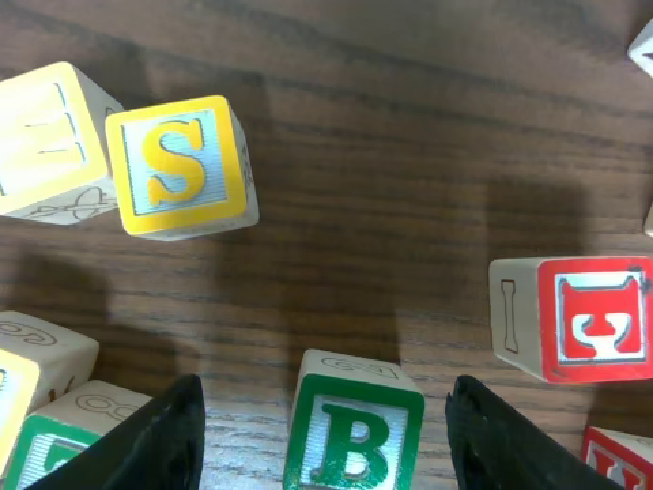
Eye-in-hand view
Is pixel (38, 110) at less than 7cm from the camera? no
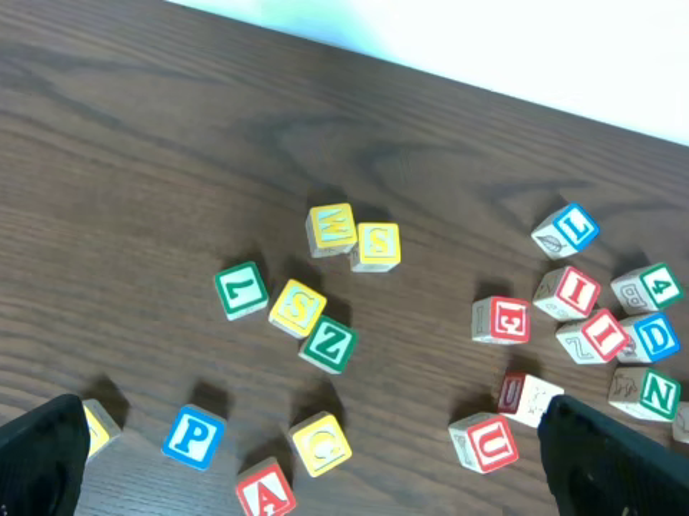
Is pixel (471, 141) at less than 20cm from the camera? no
